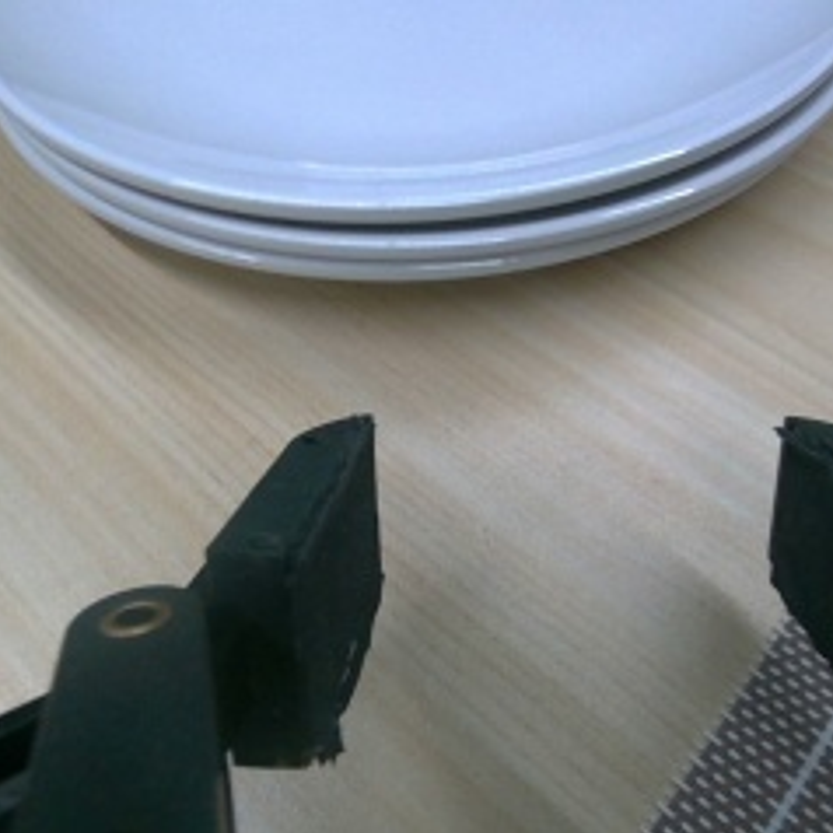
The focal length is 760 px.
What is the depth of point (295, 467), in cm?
7.9
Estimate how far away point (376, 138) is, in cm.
17.0
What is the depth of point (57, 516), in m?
0.125
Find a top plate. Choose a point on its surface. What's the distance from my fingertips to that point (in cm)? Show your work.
Where the fingertips would meet: at (569, 463), depth ~ 11.2 cm
Top plate: at (323, 110), depth ~ 17.6 cm
Forward = object depth - fingertip depth = 17.6 - 11.2 = 6.4 cm
Right of the fingertips ~ -5.2 cm
Down from the fingertips ~ -7.8 cm
Total distance = sqrt(forward**2 + right**2 + down**2) = sqrt(6.4**2 + (-5.2)**2 + (-7.8)**2) = 11.4 cm
